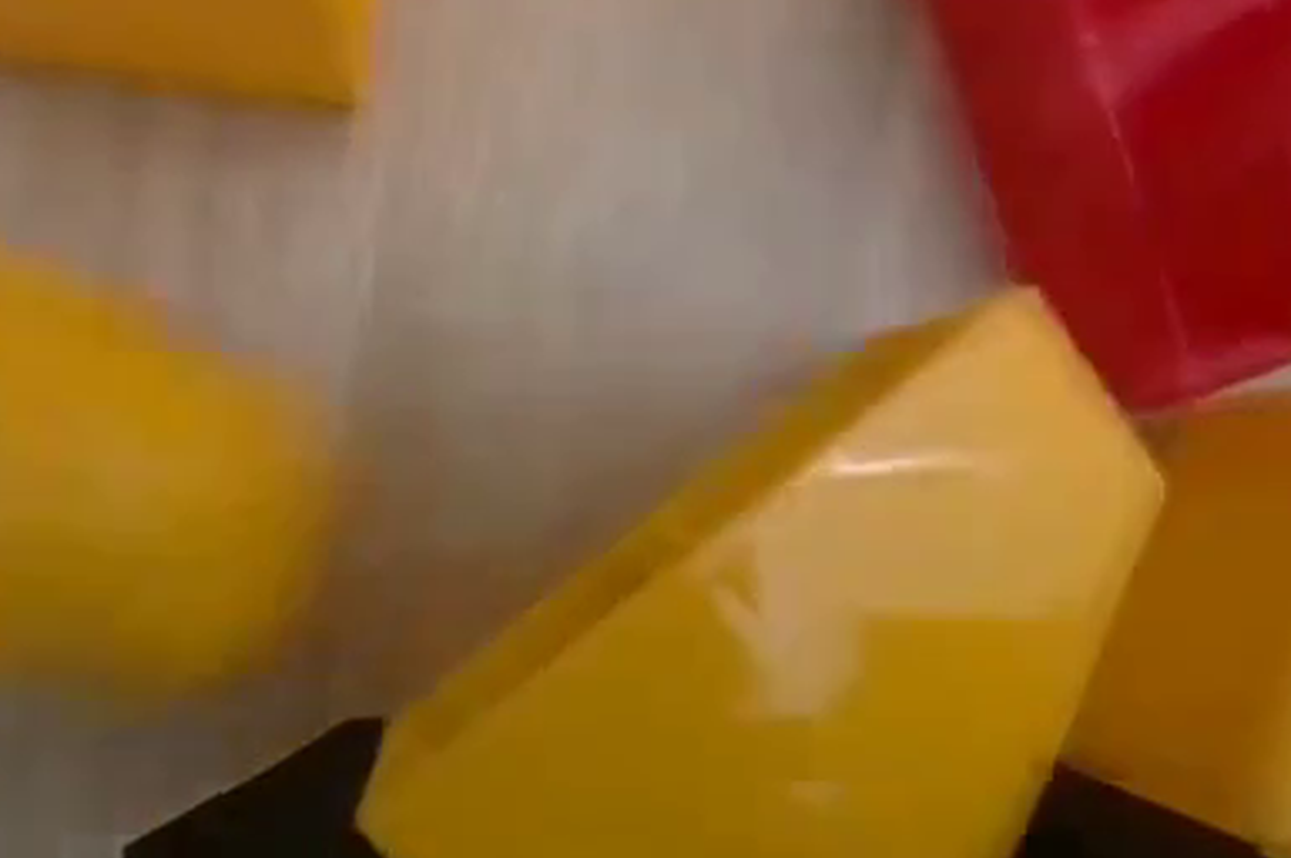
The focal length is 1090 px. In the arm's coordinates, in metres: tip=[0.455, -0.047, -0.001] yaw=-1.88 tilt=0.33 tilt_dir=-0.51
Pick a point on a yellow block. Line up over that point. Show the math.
Yellow block: pixel (759, 715)
Where the gripper would land: (650, 770)
Error right in the image ≈ 0.002 m
Error up in the image ≈ 0.011 m
Image right, in the arm's axes = (cos(yaw), sin(yaw)) = (cos(-1.88), sin(-1.88)) = (-0.304, -0.953)
Image up, in the arm's axes = (-sin(yaw), cos(yaw)) = (0.953, -0.304)
Move = error right · image right + error up · image up = 0.002 · (-0.304, -0.953) + 0.011 · (0.953, -0.304) = (0.010, -0.005) m
Target = tip + move = (0.455, -0.047) + (0.010, -0.005) = (0.465, -0.052) m
Length of the move = √(0.010² + (-0.005)²) = 0.011 m
Lined up to begin with (within 0.02 m)? 0.011 < 0.02, so yes
